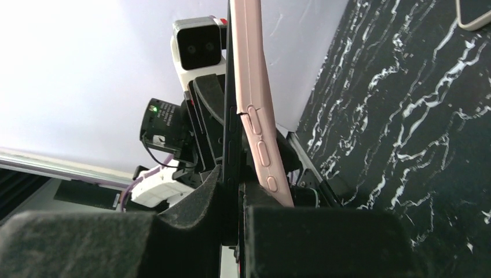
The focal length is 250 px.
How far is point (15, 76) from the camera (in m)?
0.63
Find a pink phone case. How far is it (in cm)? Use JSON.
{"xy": [253, 91], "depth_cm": 10.7}
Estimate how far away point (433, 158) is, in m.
0.29
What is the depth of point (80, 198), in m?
0.89
